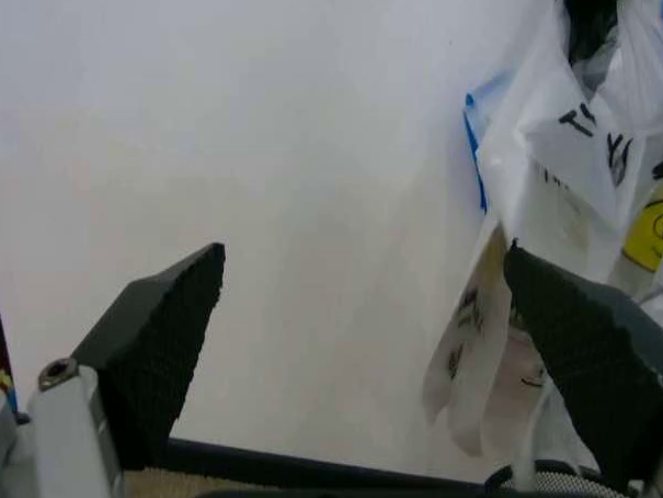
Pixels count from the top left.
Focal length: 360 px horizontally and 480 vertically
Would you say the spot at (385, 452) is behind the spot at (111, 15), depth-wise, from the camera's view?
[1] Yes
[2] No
1
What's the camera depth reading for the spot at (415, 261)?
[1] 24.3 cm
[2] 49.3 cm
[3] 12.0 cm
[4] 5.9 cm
2
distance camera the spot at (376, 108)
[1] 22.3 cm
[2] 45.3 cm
2
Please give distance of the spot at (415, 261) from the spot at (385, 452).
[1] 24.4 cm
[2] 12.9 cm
1
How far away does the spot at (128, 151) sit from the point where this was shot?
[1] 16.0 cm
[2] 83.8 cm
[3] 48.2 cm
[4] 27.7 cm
3
